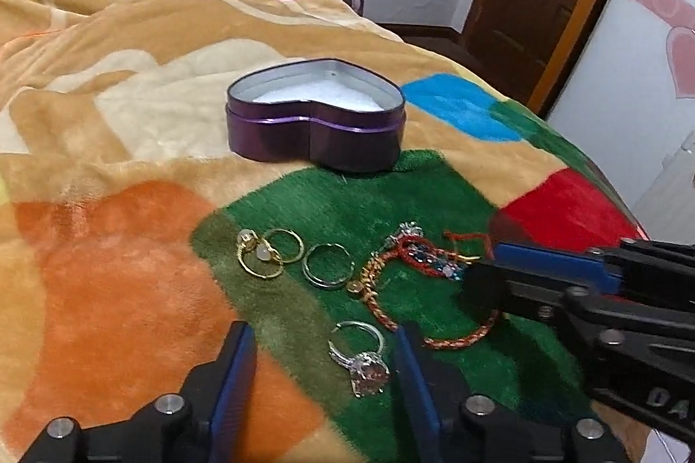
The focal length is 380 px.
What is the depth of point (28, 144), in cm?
17.8
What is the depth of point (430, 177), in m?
0.208
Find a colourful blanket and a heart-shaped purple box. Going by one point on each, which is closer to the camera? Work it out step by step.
Colourful blanket: pixel (58, 269), depth ≈ 11.0 cm
Heart-shaped purple box: pixel (326, 112), depth ≈ 18.8 cm
Compare the depths: 11.0 < 18.8
Answer: colourful blanket
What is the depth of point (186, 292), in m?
0.125
